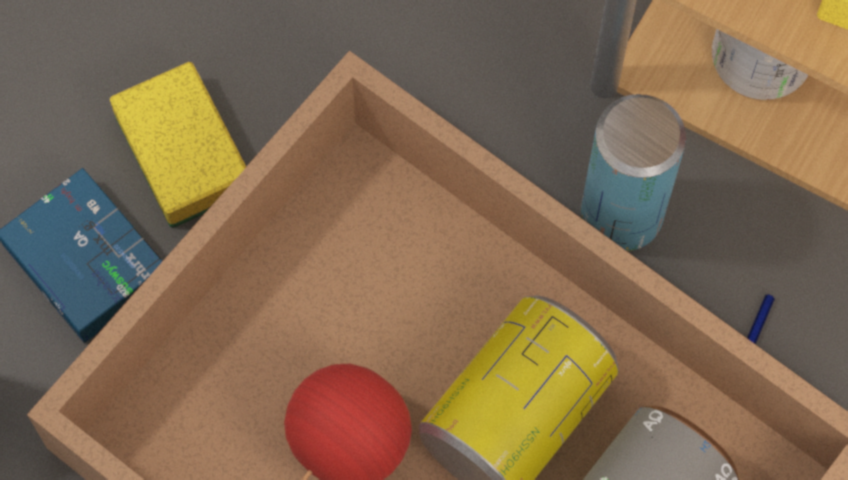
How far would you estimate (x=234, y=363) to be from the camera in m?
1.394

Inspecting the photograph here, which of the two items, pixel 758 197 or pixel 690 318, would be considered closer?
pixel 690 318

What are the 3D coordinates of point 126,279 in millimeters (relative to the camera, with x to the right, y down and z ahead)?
(-185, 25, 1391)

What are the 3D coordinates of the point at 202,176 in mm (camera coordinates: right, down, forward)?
(-140, -40, 1410)

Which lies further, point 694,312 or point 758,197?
point 758,197

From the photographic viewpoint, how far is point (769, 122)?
4.747ft

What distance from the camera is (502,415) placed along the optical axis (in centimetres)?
130.7

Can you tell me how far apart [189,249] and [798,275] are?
387mm

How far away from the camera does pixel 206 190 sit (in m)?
1.407

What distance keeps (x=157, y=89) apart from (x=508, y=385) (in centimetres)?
30.9

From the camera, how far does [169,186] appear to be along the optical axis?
140.7 centimetres

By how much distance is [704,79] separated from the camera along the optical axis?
145.7 centimetres

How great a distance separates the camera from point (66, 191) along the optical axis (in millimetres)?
1411

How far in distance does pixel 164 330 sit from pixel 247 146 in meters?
0.141

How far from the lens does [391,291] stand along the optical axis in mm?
1411

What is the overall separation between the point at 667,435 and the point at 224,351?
11.27 inches

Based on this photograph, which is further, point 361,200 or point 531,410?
point 361,200
